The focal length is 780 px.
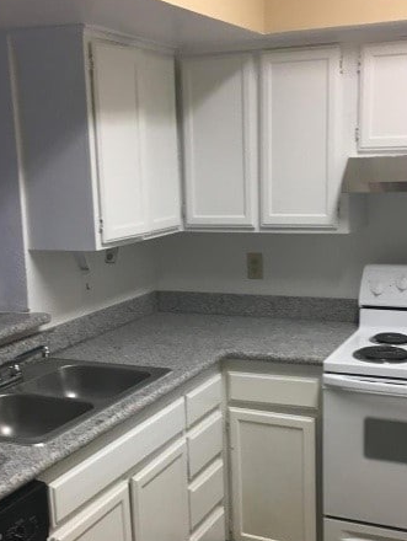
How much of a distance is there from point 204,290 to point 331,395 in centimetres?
106

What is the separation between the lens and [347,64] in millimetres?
2961

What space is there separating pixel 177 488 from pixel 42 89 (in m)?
1.42

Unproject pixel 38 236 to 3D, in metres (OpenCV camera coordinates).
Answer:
(-0.58, -0.12, 2.76)

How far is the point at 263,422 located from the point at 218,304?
801 mm

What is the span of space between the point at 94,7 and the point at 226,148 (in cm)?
101

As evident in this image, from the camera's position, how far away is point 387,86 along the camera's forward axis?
289 centimetres

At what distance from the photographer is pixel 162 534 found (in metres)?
2.49

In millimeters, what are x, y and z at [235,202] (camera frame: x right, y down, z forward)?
(129, -275, 3198)

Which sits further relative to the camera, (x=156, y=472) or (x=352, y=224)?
(x=352, y=224)

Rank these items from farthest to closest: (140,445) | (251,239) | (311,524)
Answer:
(251,239)
(311,524)
(140,445)

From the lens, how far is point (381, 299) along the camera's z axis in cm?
315

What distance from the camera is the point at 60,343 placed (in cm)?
298

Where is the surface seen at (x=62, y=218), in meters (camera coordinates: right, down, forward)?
(-0.49, -0.18, 2.71)

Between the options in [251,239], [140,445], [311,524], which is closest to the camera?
[140,445]

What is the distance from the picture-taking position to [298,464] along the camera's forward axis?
9.46 feet

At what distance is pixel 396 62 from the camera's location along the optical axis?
2.88 meters

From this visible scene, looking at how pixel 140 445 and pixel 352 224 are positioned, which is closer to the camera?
pixel 140 445

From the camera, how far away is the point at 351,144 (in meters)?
2.99

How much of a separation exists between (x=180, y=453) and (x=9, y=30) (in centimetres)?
151

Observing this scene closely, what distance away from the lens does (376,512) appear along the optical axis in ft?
8.94

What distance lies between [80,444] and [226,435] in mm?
1076

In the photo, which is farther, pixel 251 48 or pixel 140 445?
pixel 251 48
